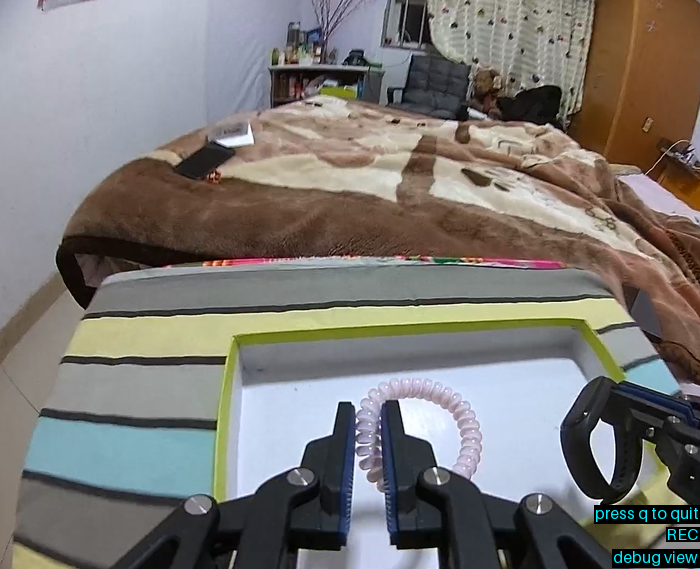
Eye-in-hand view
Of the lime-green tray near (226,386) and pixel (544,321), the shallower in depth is the lime-green tray near (226,386).
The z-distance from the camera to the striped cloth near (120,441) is 16 centimetres.
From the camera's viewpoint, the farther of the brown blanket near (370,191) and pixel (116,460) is the brown blanket near (370,191).
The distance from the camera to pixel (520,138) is 111 centimetres.
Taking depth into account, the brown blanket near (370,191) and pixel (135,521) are 62 centimetres apart.
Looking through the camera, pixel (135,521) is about 12 centimetres away.
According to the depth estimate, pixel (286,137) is 84 centimetres from the camera.
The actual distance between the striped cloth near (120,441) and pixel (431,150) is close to 92 centimetres.
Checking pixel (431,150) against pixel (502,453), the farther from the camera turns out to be pixel (431,150).
